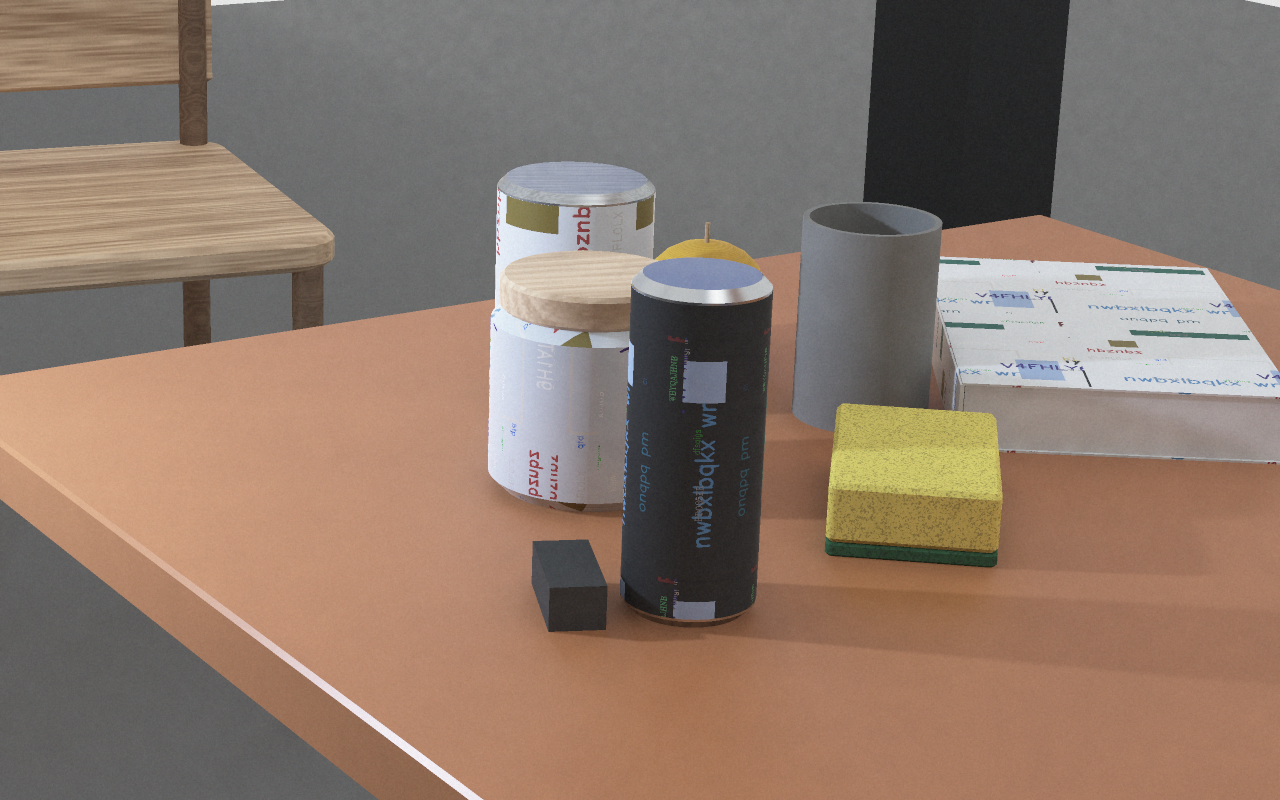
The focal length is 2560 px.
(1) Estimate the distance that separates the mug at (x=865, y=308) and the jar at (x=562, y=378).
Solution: I get 18.1 centimeters.
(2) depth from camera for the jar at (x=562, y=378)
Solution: Maybe 106.5 centimeters.
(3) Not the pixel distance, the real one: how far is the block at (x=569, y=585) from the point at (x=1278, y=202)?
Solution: I get 375.2 centimeters.
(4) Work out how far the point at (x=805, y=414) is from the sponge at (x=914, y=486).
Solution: ~17.5 centimeters
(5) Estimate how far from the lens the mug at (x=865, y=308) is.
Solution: Estimated at 117.9 centimeters.
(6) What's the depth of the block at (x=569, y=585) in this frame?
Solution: Approximately 96.4 centimeters.
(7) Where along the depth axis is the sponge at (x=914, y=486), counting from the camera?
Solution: Depth: 104.2 centimeters.
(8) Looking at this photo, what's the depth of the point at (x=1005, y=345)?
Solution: The point at (x=1005, y=345) sits about 123.2 centimeters away.
